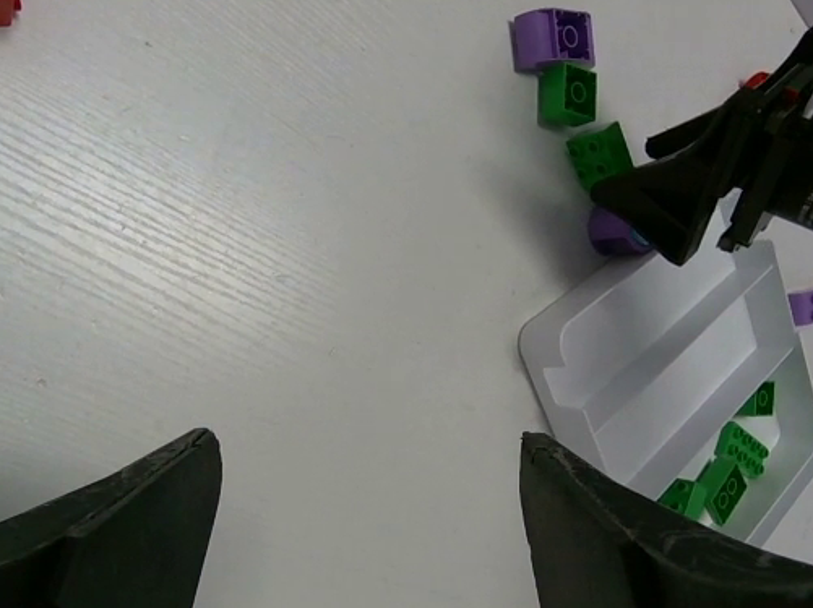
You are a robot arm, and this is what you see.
If someone slid the white tray located at [649, 355] over to the purple lego located at [549, 34], would it travel up or down in the frame?
up

Relative to the purple brick located at [614, 237], how far left/right, up/down and forward/back is the white tray located at [649, 355], using the camera's directions? Answer in centimetres. Roughly is fine. Count left and down and forward as positive.
-4, +8, +5

Right or left — which way should the gripper go to back away from the purple lego located at [549, 34]?
left

Will moving the gripper forward by 50 cm overshoot the purple lego located at [549, 34] at the fingertips? (Y/N)
Y

